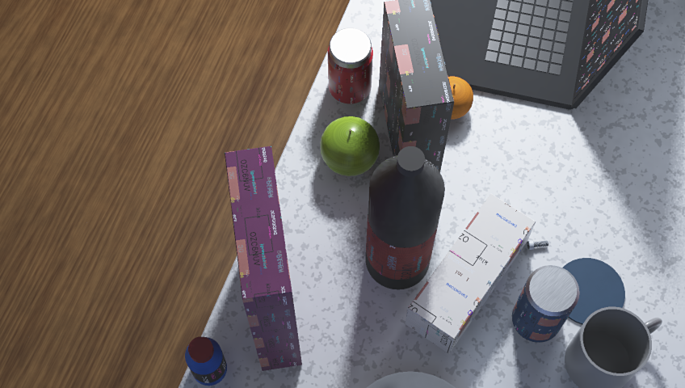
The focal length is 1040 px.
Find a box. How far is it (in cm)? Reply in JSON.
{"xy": [262, 257], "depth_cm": 110.6}
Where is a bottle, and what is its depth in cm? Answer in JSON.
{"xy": [206, 360], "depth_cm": 127.2}
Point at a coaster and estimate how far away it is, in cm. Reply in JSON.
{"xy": [594, 287], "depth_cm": 139.7}
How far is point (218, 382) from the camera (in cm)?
134.7
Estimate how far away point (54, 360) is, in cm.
210.1
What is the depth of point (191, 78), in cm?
237.0
